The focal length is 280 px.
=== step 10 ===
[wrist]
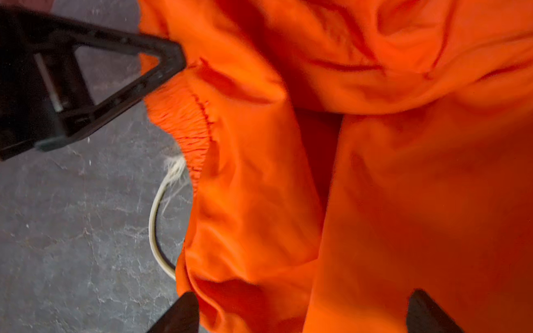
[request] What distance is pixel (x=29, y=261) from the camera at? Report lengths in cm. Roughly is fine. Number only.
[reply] 39
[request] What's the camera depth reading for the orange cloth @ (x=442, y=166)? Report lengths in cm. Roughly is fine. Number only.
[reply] 14
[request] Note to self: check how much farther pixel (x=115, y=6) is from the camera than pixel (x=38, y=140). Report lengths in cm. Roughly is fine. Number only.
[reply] 23
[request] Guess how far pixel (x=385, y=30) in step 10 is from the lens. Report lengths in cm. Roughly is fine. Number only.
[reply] 14
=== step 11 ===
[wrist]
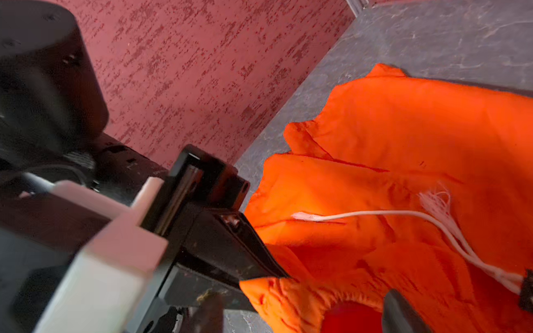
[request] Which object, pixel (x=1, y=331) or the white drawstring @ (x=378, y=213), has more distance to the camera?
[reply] white drawstring @ (x=378, y=213)
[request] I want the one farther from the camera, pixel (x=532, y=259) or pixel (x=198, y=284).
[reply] pixel (x=532, y=259)
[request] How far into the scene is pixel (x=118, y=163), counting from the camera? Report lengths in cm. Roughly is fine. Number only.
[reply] 19
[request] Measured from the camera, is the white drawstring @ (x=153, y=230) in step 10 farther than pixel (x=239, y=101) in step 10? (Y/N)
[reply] Y
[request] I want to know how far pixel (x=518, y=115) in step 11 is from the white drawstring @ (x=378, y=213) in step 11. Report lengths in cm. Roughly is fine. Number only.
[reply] 17
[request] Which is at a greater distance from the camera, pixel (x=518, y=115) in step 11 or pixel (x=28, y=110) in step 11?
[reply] pixel (x=518, y=115) in step 11
